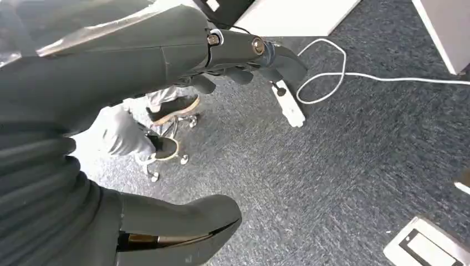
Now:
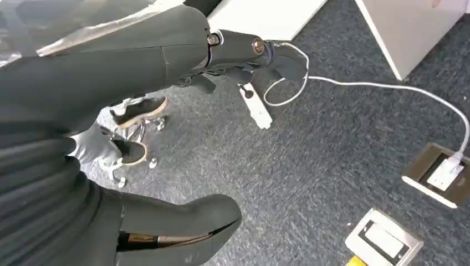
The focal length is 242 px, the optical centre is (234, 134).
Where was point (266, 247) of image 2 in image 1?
[295, 250]
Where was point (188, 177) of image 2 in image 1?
[217, 174]
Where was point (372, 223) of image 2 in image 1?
[417, 232]
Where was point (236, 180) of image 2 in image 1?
[265, 179]
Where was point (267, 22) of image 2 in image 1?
[302, 18]
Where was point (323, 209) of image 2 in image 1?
[359, 213]
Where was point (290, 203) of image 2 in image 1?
[322, 205]
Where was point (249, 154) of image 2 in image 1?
[280, 153]
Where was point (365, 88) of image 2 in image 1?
[411, 84]
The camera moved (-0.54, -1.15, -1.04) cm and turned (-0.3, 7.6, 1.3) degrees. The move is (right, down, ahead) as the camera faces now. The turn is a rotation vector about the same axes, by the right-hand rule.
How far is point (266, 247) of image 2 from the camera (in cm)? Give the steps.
Match in image 1: (295, 250)
Lens distortion: small
Corrected for the turn = (295, 250) rotated by (0.3, -7.6, -1.3) degrees = (264, 245)
Disparity in x = 264 − 266 = -2 px, too small to triangulate
Depth by eye ≈ 58.2 cm
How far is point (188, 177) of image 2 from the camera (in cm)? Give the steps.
Match in image 1: (217, 174)
Lens distortion: small
Corrected for the turn = (217, 174) rotated by (0.3, -7.6, -1.3) degrees = (185, 174)
Disparity in x = 185 − 188 = -3 px, too small to triangulate
Depth by eye ≈ 81.5 cm
